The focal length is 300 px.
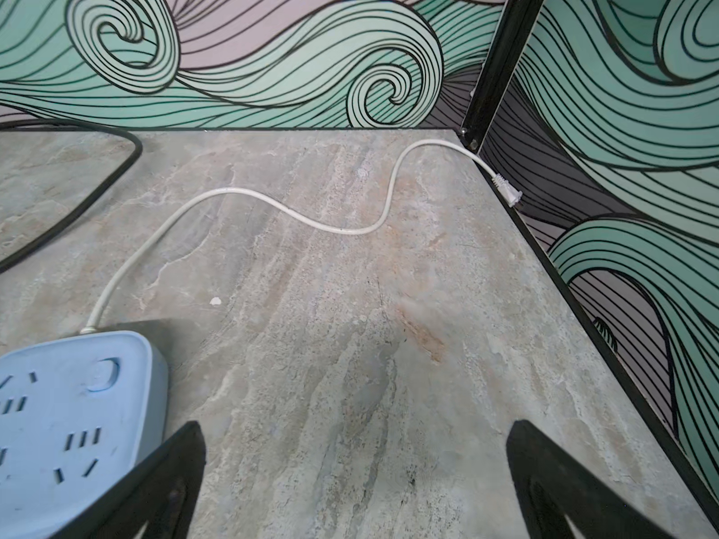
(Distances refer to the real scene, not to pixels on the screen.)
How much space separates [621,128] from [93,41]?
581 mm

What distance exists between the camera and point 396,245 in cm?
32.6

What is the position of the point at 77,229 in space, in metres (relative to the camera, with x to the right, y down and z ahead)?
(-0.266, -0.035, 0.274)

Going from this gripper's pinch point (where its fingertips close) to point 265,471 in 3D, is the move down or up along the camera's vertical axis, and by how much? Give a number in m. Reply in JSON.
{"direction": "down", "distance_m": 0.069}

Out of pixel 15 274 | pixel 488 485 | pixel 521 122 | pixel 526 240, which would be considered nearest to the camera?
pixel 488 485

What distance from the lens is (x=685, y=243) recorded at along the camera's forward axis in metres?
0.26

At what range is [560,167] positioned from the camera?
0.36m

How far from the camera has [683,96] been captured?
25.1 centimetres

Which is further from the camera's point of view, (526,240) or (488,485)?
(526,240)

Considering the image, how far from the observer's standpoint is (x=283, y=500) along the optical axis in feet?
0.60

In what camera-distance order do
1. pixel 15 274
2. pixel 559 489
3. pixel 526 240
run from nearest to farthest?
1. pixel 559 489
2. pixel 15 274
3. pixel 526 240

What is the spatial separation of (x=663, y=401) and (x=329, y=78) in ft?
1.64

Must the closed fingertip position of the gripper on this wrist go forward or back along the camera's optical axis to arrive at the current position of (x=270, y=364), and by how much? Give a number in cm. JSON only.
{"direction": "forward", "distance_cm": 13.3}

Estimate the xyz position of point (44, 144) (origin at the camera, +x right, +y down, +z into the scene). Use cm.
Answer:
(-36.8, -13.6, 33.8)

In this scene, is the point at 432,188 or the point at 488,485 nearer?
the point at 488,485

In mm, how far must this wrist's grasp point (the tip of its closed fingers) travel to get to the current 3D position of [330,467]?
124

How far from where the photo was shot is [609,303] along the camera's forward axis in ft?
1.03

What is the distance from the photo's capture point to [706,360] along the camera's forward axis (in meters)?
0.25

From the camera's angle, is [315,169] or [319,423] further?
[315,169]

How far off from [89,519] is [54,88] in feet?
1.69

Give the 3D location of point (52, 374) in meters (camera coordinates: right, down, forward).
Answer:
(-0.183, 0.058, 0.175)

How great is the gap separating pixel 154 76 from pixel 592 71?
0.51 m

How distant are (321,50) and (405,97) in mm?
141

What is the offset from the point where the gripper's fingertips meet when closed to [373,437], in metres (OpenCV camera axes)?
(0.012, 0.059, 0.116)

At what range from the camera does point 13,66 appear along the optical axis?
1.121 ft

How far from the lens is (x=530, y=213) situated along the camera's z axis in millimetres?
403

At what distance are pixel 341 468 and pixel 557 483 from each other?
0.15m
